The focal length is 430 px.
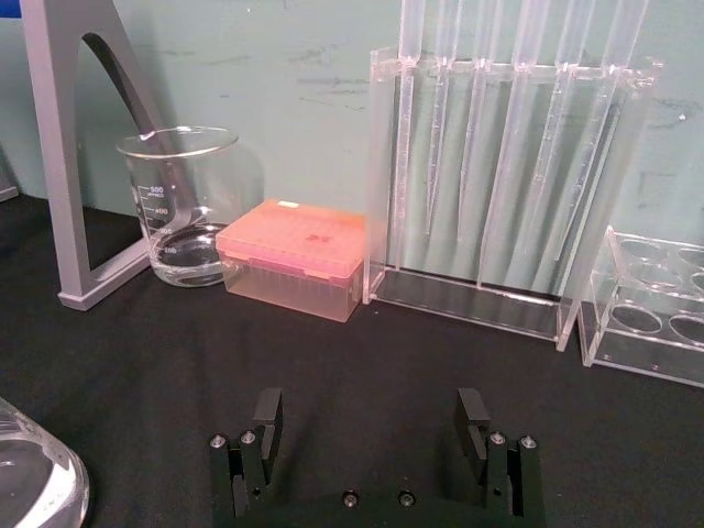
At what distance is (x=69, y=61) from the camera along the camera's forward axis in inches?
11.70

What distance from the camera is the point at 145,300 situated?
14.05 inches

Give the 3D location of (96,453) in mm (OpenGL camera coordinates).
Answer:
(-139, -104, -236)

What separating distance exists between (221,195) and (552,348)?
0.277 metres

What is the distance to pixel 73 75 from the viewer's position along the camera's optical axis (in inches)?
11.87

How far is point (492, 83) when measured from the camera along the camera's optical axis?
30.2 cm

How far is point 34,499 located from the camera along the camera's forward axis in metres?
0.192

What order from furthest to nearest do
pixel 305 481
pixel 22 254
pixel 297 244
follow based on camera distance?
1. pixel 22 254
2. pixel 297 244
3. pixel 305 481

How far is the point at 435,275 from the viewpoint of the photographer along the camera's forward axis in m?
0.392

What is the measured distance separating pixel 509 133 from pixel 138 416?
310 millimetres

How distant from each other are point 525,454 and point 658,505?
0.141m

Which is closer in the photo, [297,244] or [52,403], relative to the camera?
[52,403]

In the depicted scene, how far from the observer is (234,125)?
398mm

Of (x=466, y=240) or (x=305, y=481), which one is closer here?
(x=305, y=481)

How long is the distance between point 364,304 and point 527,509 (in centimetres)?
24.3

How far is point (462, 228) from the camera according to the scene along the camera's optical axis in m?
0.364

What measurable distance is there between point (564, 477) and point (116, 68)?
417mm

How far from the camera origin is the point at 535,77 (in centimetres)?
27.2

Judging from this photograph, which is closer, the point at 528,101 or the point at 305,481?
the point at 305,481

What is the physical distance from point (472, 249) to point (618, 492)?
0.204m

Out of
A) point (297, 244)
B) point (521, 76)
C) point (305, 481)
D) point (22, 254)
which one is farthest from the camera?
point (22, 254)

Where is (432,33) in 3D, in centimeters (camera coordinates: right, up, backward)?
(5.8, 16.0, -29.9)

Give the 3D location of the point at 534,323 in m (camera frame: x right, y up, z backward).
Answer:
(0.142, -0.046, -0.331)
